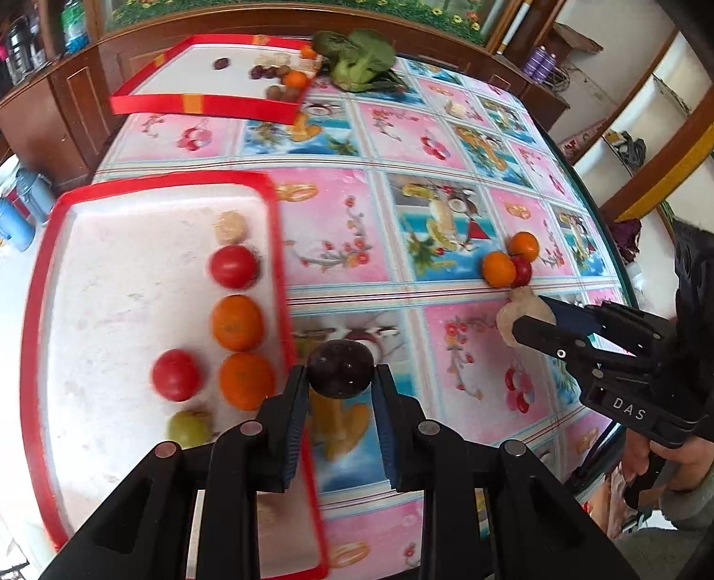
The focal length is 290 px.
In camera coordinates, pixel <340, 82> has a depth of 33.1 centimetres.
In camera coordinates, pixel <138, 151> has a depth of 21.6 centimetres.
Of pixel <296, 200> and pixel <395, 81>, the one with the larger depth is pixel <395, 81>.
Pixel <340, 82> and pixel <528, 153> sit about 36.4 centimetres from each other.
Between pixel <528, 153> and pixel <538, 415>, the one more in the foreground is pixel <538, 415>.
